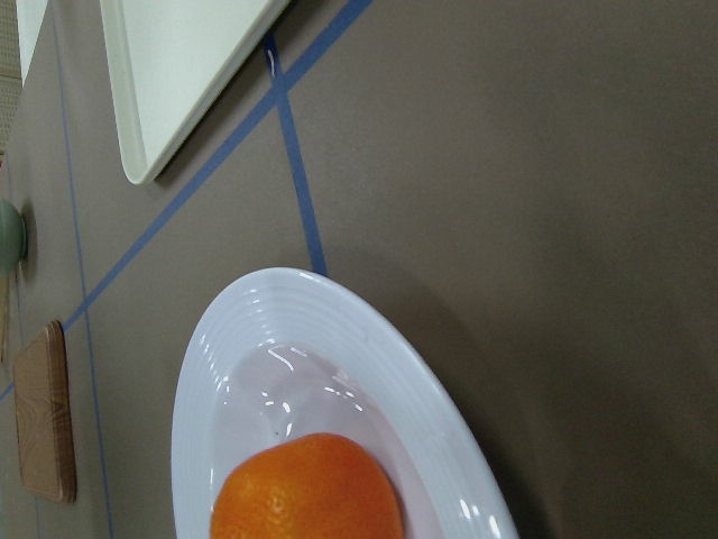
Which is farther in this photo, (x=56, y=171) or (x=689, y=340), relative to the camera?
(x=56, y=171)

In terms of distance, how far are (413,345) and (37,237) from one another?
0.71 meters

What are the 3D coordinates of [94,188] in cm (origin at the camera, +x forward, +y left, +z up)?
(51.2, 26.2, 7.9)

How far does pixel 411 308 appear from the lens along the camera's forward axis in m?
0.20

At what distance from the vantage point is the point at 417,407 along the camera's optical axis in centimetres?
15.0

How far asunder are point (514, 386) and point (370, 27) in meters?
0.15

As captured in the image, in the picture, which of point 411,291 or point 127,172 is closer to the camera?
point 411,291

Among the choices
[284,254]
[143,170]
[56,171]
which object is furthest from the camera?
[56,171]

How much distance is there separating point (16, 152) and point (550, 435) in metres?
0.94

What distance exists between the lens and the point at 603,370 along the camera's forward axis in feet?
0.48

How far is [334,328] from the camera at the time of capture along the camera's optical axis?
18.1 centimetres

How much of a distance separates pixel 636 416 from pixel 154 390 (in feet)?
1.19

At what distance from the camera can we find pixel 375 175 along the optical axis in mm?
213

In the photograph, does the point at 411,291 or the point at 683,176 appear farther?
the point at 411,291

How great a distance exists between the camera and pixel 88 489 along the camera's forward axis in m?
0.57

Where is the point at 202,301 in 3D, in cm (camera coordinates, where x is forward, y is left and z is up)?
(33.8, 10.3, -2.2)

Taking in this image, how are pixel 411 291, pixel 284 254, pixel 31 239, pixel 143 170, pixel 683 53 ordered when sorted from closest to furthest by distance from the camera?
pixel 683 53
pixel 411 291
pixel 284 254
pixel 143 170
pixel 31 239

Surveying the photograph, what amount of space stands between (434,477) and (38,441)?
720 millimetres

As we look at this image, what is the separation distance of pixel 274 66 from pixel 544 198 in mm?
168

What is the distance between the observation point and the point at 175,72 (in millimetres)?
351

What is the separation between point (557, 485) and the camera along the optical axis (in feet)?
0.51

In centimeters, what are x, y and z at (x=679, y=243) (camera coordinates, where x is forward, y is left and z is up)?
(13.0, -8.0, 0.6)

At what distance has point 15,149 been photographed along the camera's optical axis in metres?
0.84
